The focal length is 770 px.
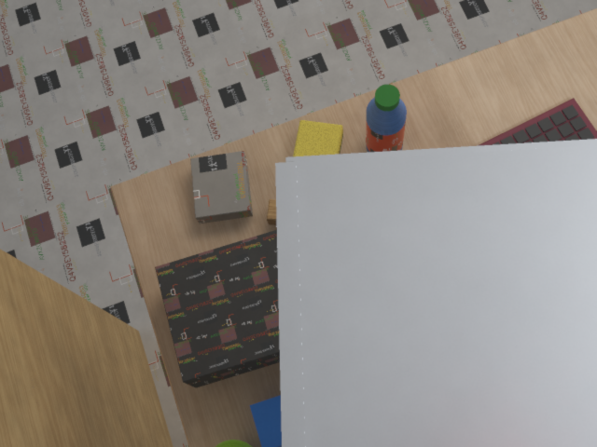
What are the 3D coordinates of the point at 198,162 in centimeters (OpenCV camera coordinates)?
(-13.7, -8.3, 105.1)

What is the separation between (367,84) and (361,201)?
1.629 meters

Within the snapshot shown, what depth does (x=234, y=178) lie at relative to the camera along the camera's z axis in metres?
1.039

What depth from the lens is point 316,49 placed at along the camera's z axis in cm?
208.1

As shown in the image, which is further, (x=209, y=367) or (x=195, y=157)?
(x=195, y=157)

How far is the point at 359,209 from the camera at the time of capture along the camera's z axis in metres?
0.454

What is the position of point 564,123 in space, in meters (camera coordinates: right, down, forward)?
(0.359, -0.135, 1.039)

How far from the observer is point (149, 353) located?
6.137ft

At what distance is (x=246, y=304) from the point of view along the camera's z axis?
3.070 ft

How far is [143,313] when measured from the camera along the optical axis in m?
1.902

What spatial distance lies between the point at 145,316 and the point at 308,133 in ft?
3.275

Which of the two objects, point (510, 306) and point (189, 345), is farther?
point (189, 345)

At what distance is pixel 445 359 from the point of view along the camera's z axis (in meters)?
0.424

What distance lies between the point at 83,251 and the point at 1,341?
3.054 ft

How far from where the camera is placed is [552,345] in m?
0.421

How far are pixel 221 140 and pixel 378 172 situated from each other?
1.596 meters

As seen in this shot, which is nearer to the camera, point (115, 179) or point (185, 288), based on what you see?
point (185, 288)
